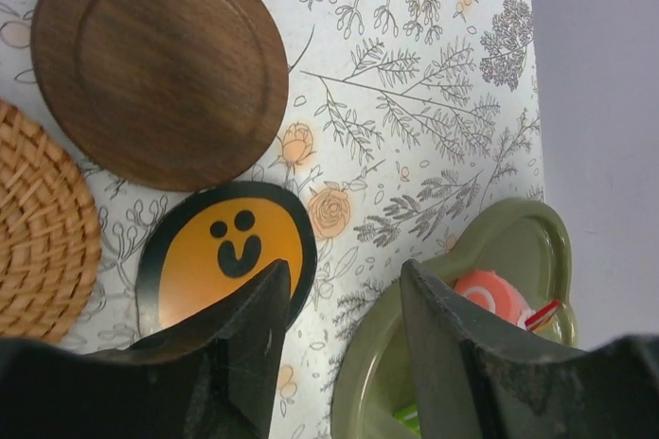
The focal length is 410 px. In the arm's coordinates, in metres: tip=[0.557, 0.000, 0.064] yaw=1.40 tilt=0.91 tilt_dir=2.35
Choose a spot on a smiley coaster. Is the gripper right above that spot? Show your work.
Smiley coaster: at (238, 226)
Spot straight below the gripper: (275, 238)
Error right in the picture ~ -0.018 m
Error up in the picture ~ 0.008 m
Picture right, in the arm's axes = (cos(yaw), sin(yaw)) = (cos(1.40), sin(1.40)) = (0.170, 0.985)
Picture up, in the arm's axes = (-sin(yaw), cos(yaw)) = (-0.985, 0.170)
Move = error right * picture right + error up * picture up = -0.018 * (0.170, 0.985) + 0.008 * (-0.985, 0.170) = (-0.011, -0.016) m
Target = tip + move = (0.557, 0.000) + (-0.011, -0.016) = (0.546, -0.016) m
Length of the move = sqrt((-0.011)**2 + (-0.016)**2) = 0.019 m
Lined up (within 0.02 m)? 0.019 < 0.02, so yes
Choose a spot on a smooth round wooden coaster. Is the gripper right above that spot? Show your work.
Smooth round wooden coaster: at (160, 60)
Spot straight below the gripper: (275, 238)
Error right in the picture ~ -0.046 m
Error up in the picture ~ 0.075 m
Picture right, in the arm's axes = (cos(yaw), sin(yaw)) = (cos(1.40), sin(1.40)) = (0.170, 0.985)
Picture up, in the arm's axes = (-sin(yaw), cos(yaw)) = (-0.985, 0.170)
Move = error right * picture right + error up * picture up = -0.046 * (0.170, 0.985) + 0.075 * (-0.985, 0.170) = (-0.082, -0.033) m
Target = tip + move = (0.557, 0.000) + (-0.082, -0.033) = (0.475, -0.033) m
Length of the move = sqrt((-0.082)**2 + (-0.033)**2) = 0.088 m
Lined up (within 0.02 m)? 0.088 >= 0.02, so no
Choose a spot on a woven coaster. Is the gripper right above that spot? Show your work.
Woven coaster: at (20, 226)
Spot straight below the gripper: (275, 238)
Error right in the picture ~ -0.093 m
Error up in the picture ~ 0.018 m
Picture right, in the arm's axes = (cos(yaw), sin(yaw)) = (cos(1.40), sin(1.40)) = (0.170, 0.985)
Picture up, in the arm's axes = (-sin(yaw), cos(yaw)) = (-0.985, 0.170)
Move = error right * picture right + error up * picture up = -0.093 * (0.170, 0.985) + 0.018 * (-0.985, 0.170) = (-0.034, -0.089) m
Target = tip + move = (0.557, 0.000) + (-0.034, -0.089) = (0.523, -0.089) m
Length of the move = sqrt((-0.034)**2 + (-0.089)**2) = 0.095 m
Lined up (within 0.02 m)? 0.095 >= 0.02, so no
